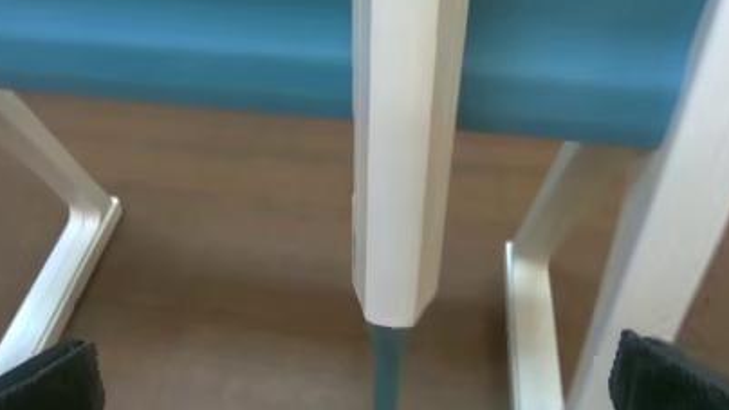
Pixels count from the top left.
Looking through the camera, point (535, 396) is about 32cm away.
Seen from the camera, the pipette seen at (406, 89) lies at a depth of 13cm.
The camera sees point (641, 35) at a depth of 14cm.
